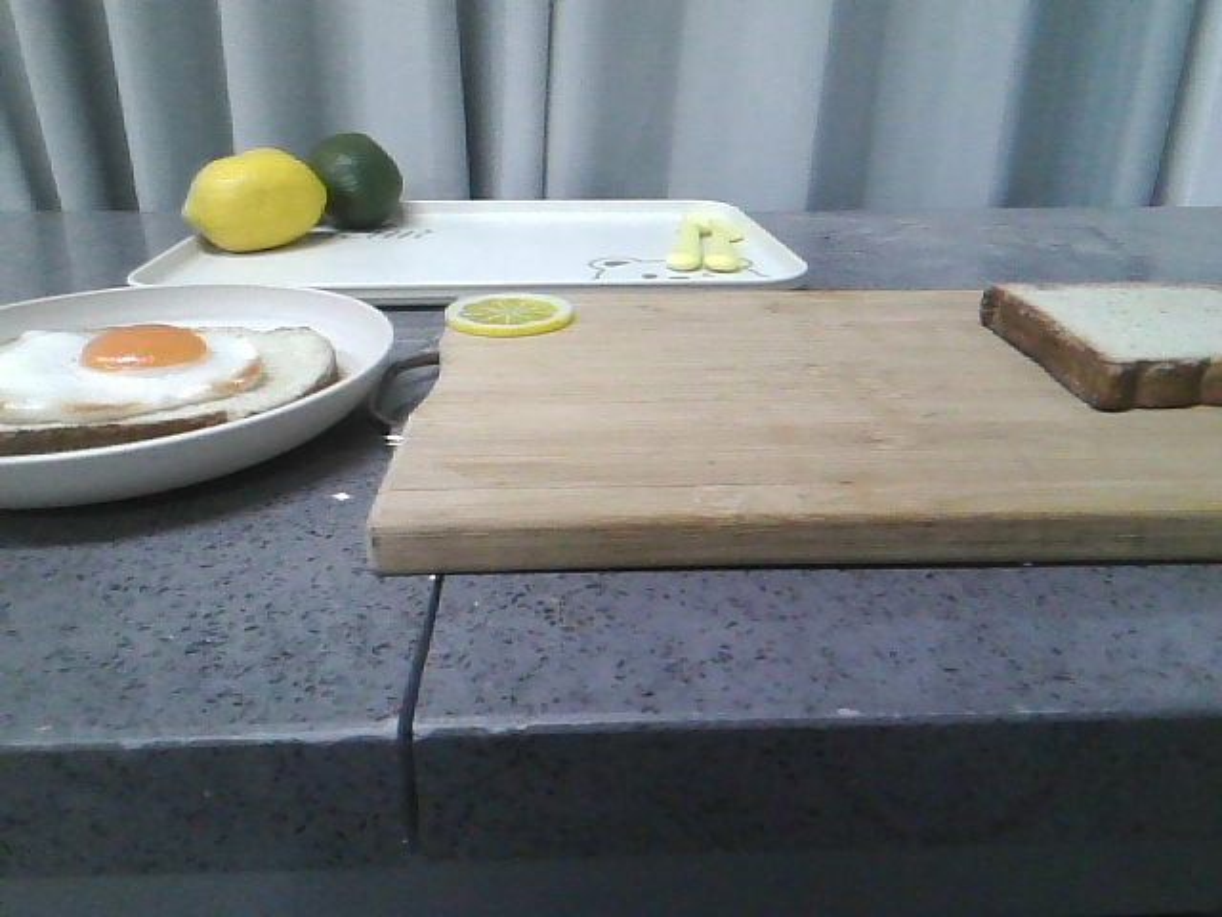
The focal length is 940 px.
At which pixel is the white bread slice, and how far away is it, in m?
(1114, 363), 0.321 m
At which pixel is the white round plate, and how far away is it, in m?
(168, 461), 0.276 m
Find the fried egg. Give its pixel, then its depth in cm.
(126, 363), 33.3 cm
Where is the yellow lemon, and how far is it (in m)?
(247, 199), 0.589 m
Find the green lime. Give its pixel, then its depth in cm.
(365, 182), 65.7 cm
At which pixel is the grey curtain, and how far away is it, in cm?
(107, 106), 85.3 cm
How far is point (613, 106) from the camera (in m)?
0.789
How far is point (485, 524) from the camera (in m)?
0.255
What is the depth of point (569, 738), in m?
0.208
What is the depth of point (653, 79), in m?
0.810
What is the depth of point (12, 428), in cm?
30.3
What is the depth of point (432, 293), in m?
0.498
